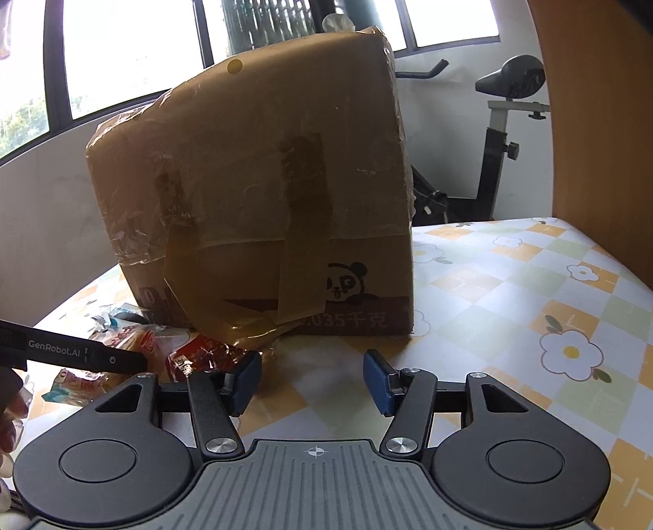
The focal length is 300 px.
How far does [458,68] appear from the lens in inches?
34.00

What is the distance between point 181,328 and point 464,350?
26.5 centimetres

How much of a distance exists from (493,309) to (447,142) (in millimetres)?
1127

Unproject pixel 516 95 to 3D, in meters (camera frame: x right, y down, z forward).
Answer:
(0.556, -0.521, 0.574)

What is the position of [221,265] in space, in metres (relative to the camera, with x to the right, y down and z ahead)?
(-0.074, -0.016, 0.235)

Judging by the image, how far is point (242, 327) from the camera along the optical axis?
19.7cm

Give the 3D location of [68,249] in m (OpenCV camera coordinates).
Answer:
(-0.961, -0.141, 0.902)

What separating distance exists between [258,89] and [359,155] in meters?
0.076

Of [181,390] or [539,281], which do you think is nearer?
[181,390]

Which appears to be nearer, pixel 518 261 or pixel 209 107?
pixel 209 107

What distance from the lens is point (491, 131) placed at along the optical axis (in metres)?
0.687

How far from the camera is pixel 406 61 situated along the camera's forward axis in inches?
40.31

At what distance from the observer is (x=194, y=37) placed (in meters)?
1.024

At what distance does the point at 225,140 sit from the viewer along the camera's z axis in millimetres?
181

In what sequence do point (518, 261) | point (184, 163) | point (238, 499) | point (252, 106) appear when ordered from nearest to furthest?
1. point (238, 499)
2. point (252, 106)
3. point (184, 163)
4. point (518, 261)

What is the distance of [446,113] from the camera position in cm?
101.6

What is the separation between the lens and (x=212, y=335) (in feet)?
0.624

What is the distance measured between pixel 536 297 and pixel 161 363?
0.338 meters

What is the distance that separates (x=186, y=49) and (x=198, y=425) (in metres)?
1.621

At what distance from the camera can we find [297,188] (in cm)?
18.9

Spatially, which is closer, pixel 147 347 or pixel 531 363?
pixel 531 363

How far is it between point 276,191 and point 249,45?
1672mm

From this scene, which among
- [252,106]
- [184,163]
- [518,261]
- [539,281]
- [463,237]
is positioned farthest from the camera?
[463,237]
